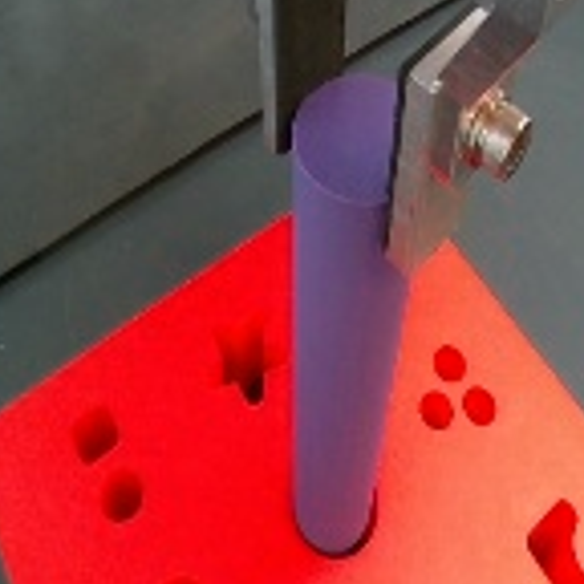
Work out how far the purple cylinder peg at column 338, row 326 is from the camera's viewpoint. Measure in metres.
0.161 metres.
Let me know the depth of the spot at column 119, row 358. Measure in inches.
11.4 inches.
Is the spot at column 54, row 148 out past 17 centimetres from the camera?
Yep.
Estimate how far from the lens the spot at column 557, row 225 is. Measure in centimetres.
39.3 centimetres.
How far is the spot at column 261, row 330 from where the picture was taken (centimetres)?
30.9 centimetres.
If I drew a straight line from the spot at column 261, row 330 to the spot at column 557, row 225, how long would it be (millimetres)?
206 millimetres.
